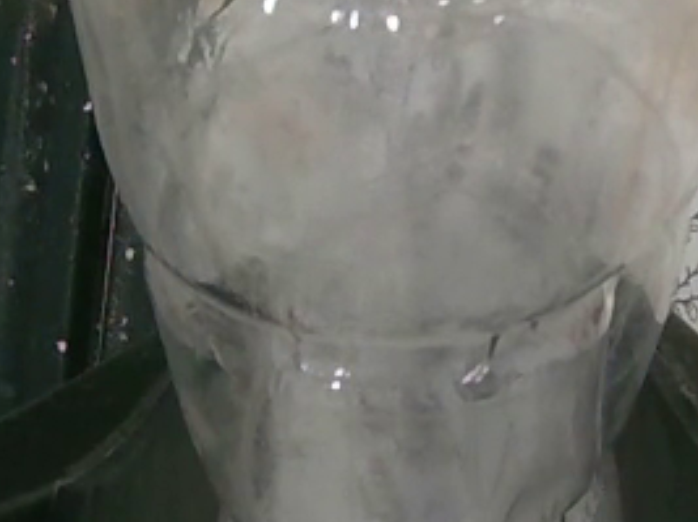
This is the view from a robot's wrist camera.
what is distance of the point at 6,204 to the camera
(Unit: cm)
Approximately 23.9 cm.

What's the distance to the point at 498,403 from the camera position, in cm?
7.7 cm from the camera.

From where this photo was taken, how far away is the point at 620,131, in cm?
About 7.1 cm from the camera.

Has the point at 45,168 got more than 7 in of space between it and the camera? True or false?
true

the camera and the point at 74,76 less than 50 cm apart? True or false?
true

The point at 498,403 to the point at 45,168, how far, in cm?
Straight line: 18.1 cm.

